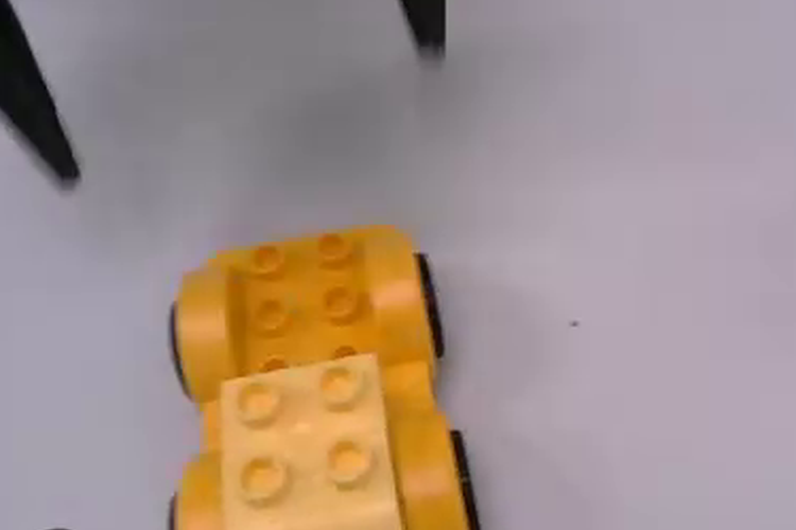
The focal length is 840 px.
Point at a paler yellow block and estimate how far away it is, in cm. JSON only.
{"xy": [317, 516], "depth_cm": 15.1}
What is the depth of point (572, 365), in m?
0.21
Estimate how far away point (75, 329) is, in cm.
22.2
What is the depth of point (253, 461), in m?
0.15
